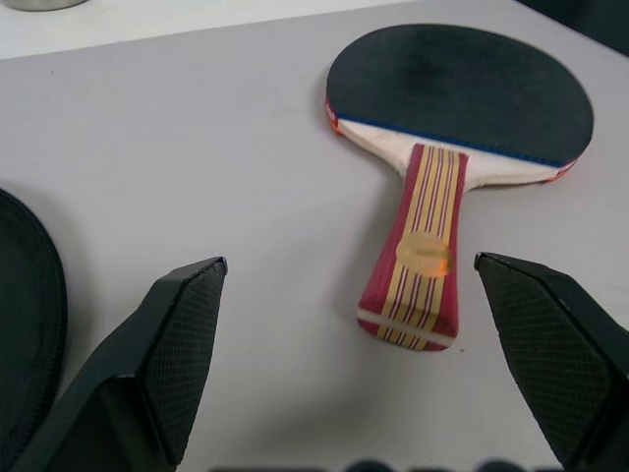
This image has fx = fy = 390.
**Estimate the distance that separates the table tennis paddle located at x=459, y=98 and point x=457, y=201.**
8.8 centimetres

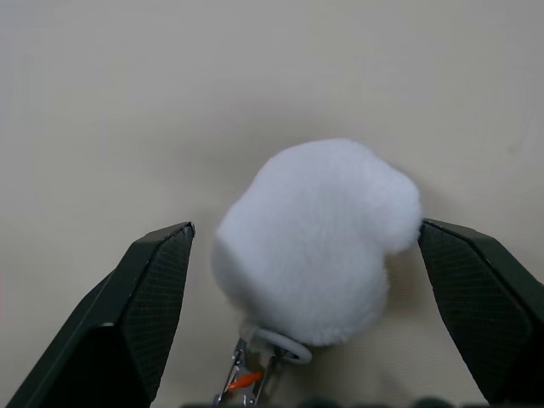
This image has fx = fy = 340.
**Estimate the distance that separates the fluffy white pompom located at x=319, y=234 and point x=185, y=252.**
3.7 centimetres

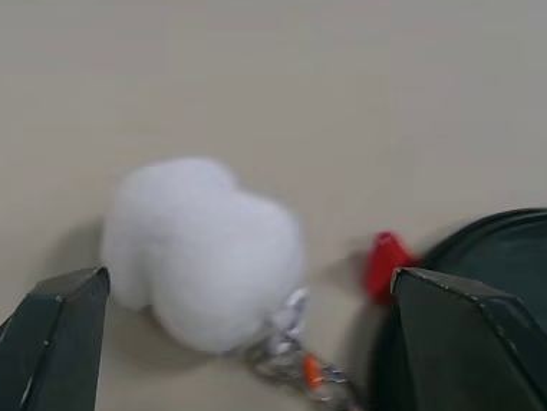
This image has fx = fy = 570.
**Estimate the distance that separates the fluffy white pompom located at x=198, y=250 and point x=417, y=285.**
7.1 centimetres

